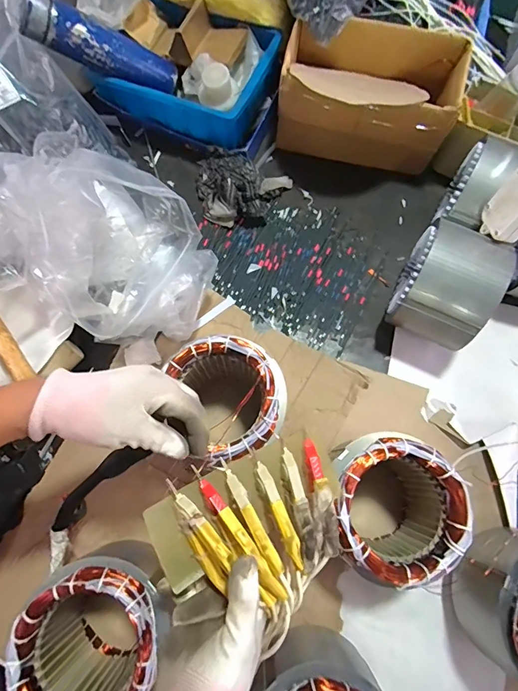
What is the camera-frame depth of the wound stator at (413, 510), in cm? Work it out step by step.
Edge pixels: (398, 432), (399, 589)
Physical size across the line of sight ≈ 18.4 cm
Size in the image = √((399 − 398)² + (589 − 432)²) = 157 px
Focal length ≈ 400 px
Depth = focal length × physical size / size in the image = 400 × 18.4 / 157 = 46.9 cm
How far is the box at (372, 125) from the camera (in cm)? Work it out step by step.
Edge pixels: (279, 79), (460, 110)
Physical size across the line of sight ≈ 30.7 cm
Size in the image = √((460 − 279)² + (110 − 79)²) = 184 px
Depth = focal length × physical size / size in the image = 400 × 30.7 / 184 = 66.7 cm
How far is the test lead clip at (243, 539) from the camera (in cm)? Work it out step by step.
Edge pixels: (200, 478), (282, 601)
Physical size across the line of sight ≈ 12.5 cm
Size in the image = √((282 − 200)² + (601 − 478)²) = 148 px
Depth = focal length × physical size / size in the image = 400 × 12.5 / 148 = 33.8 cm
